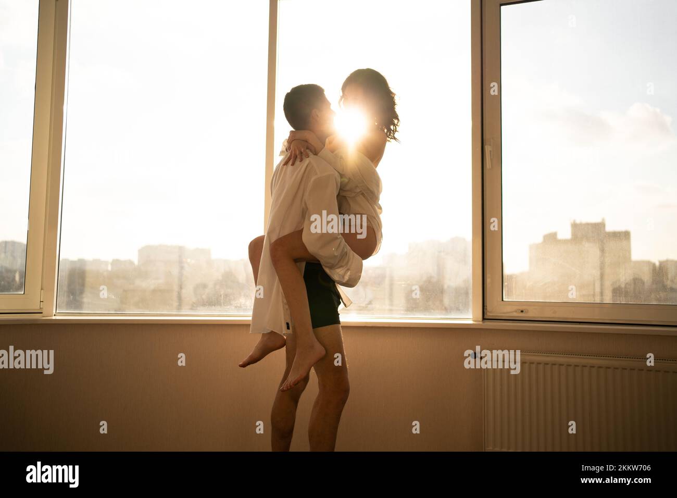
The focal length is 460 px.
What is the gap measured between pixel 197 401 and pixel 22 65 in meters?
1.83

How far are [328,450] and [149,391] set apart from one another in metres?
1.05

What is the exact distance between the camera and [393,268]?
218 cm

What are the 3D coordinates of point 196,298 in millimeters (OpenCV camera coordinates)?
(-692, 239, 2229)

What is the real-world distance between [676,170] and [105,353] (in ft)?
8.71

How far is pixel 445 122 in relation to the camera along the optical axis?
220 cm

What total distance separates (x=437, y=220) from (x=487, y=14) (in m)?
1.01

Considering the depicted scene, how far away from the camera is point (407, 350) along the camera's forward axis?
6.63ft

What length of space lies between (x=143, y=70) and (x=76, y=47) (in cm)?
35

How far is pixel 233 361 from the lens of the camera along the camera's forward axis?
208 centimetres

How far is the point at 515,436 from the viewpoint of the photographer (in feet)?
6.19

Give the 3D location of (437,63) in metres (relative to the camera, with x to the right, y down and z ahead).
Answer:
(0.48, -0.90, 2.22)

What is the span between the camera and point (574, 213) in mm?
2068

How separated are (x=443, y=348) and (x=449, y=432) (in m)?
0.36

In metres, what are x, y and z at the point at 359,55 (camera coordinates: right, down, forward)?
(0.10, -0.95, 2.26)

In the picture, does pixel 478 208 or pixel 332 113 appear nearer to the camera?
pixel 332 113

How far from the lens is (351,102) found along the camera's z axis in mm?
1754

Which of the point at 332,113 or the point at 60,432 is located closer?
the point at 332,113

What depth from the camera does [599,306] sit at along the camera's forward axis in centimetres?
199

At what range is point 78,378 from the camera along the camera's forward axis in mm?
2055

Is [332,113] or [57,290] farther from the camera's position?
[57,290]
